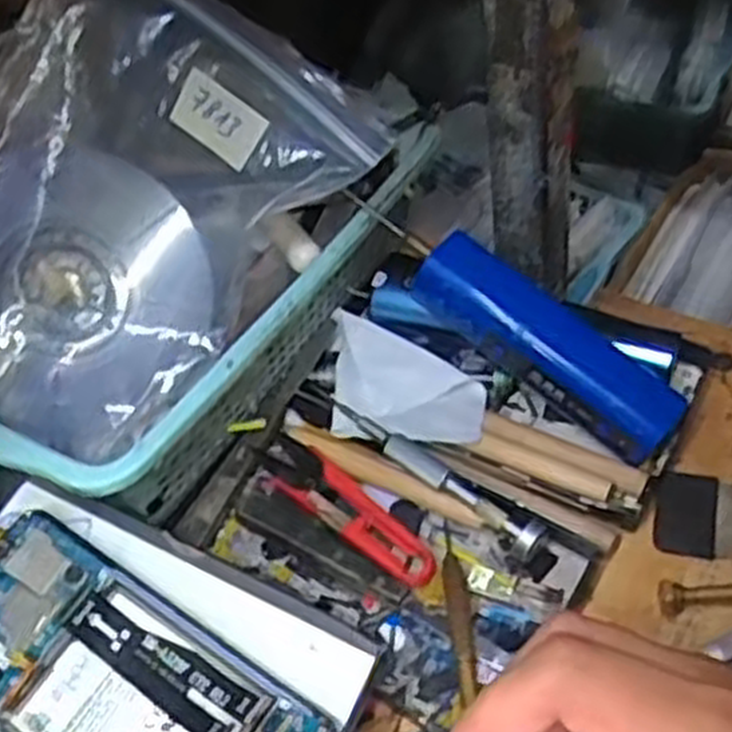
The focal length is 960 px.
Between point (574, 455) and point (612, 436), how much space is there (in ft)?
0.07

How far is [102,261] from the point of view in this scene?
41.4cm

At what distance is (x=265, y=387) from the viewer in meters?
0.46

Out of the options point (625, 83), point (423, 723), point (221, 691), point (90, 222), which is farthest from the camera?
point (625, 83)

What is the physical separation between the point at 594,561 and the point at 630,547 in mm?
20

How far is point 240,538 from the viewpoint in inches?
17.00

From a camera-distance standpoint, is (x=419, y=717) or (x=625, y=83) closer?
(x=419, y=717)

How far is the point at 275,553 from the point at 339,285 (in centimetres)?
14.5

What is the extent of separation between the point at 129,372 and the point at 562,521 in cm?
19.6

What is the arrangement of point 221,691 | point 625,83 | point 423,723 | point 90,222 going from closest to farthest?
1. point 221,691
2. point 423,723
3. point 90,222
4. point 625,83

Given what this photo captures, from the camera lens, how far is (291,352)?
46.4 centimetres

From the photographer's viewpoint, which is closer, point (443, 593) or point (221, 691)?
point (221, 691)

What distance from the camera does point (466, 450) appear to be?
0.43 metres

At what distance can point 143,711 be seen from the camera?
1.107ft

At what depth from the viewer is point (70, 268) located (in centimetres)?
41.2

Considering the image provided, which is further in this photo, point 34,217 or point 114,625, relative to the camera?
point 34,217

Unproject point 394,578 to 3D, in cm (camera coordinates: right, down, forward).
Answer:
(1.2, 8.7, 39.7)

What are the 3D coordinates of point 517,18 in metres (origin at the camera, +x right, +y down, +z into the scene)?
(0.060, -0.137, 0.372)

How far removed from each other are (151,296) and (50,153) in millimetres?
71

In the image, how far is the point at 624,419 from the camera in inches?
16.05

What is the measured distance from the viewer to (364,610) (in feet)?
1.32

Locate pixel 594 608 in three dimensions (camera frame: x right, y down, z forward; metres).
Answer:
(0.093, 0.098, 0.389)

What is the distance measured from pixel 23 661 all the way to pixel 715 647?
0.26 meters
